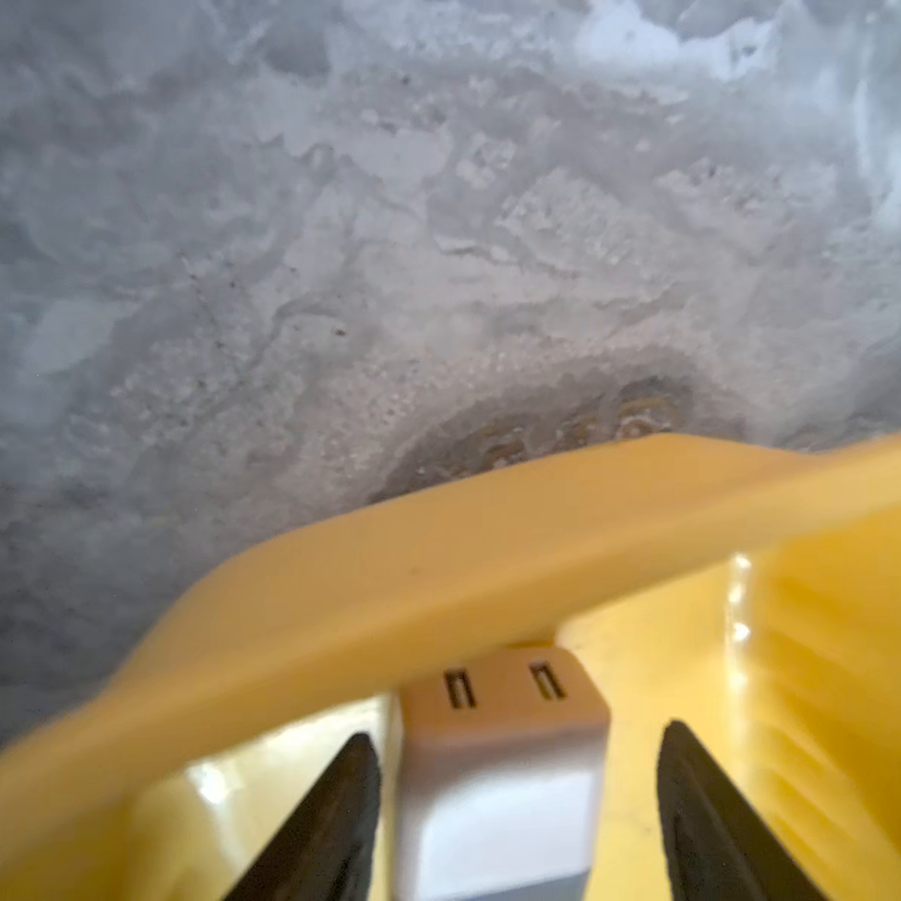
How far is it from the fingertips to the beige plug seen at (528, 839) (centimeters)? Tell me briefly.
From the end effector fingertips to the beige plug seen at (528, 839) it is 1.5cm.
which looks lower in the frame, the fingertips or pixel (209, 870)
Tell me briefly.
In the frame, pixel (209, 870) appears lower than the fingertips.
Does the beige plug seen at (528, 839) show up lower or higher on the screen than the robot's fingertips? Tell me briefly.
The beige plug seen at (528, 839) is lower in the image.
